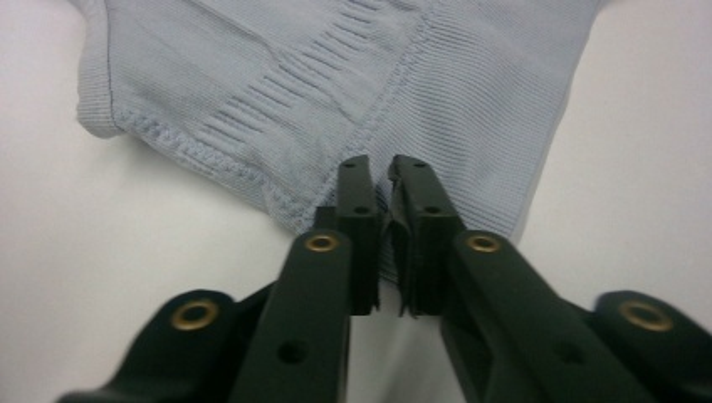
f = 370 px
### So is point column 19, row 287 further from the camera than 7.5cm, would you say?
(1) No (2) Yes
(2) Yes

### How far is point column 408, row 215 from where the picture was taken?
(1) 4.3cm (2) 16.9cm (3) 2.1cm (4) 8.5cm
(4) 8.5cm

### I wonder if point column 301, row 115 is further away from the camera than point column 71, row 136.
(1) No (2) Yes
(1) No

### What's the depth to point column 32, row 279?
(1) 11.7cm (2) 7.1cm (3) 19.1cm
(1) 11.7cm

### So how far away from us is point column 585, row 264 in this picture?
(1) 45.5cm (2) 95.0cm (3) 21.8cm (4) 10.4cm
(4) 10.4cm

